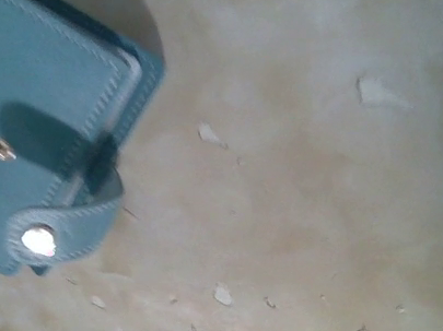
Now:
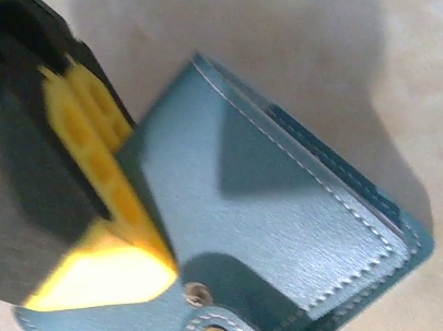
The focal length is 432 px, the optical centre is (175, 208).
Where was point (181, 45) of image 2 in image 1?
out of view
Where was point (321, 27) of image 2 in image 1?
out of view
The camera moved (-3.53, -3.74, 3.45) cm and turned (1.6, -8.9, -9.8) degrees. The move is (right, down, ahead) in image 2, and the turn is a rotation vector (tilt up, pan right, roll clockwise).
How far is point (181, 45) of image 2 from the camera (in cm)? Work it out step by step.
Same point in image 1: out of view, so can't triangulate
Depth by eye ≈ 16.8 cm
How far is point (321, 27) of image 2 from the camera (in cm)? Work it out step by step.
Same point in image 1: out of view, so can't triangulate
Depth by eye ≈ 13.3 cm
